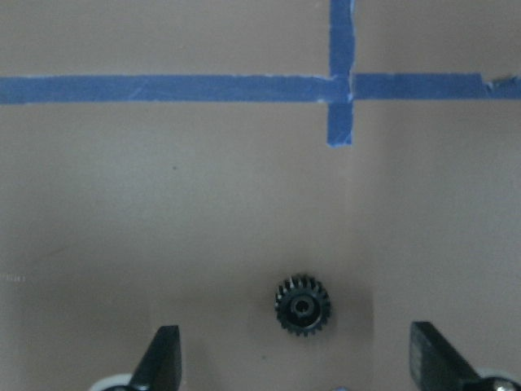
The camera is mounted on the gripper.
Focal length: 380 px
> Tell me the distance from the viewpoint to the small black toothed bearing gear. Answer in cm. Reply in plain English.
I'd estimate 14.9 centimeters.
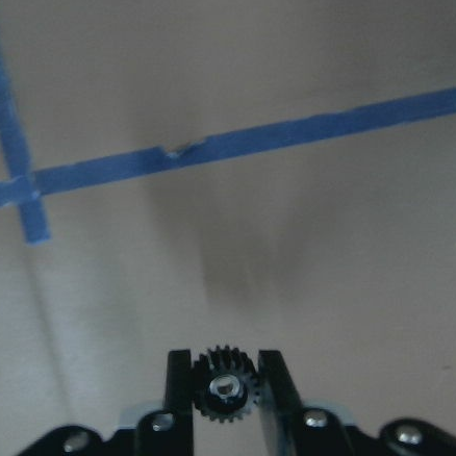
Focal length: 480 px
> Tell me the distance from the viewpoint to the small black toothed bearing gear. Answer in cm. Reply in plain English.
I'd estimate 14.4 centimeters.
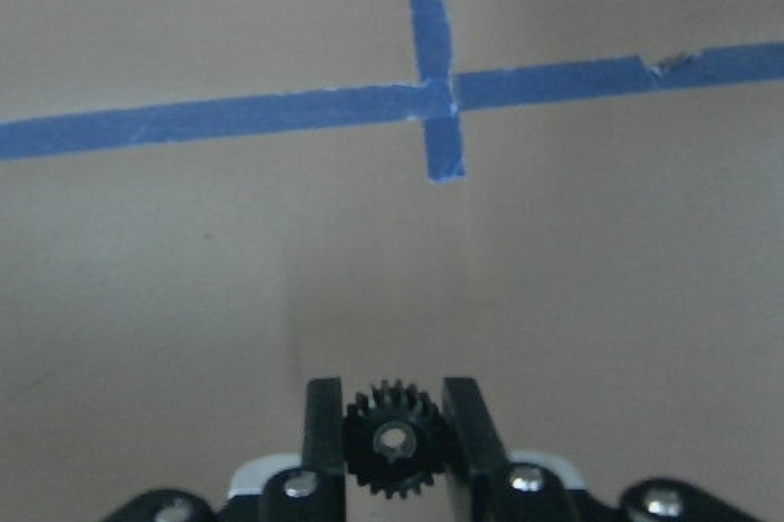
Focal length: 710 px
> Tell me the distance from the viewpoint to the small black toothed bearing gear. Answer in cm. Reply in plain English.
I'd estimate 13.7 centimeters.
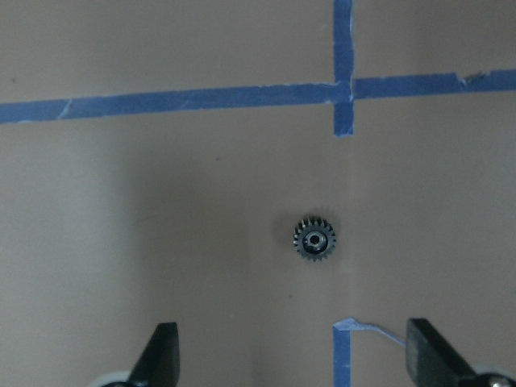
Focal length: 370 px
> Tell me the distance from the viewpoint to the small bearing gear. Answer in cm. Reply in plain English.
I'd estimate 19.4 centimeters.
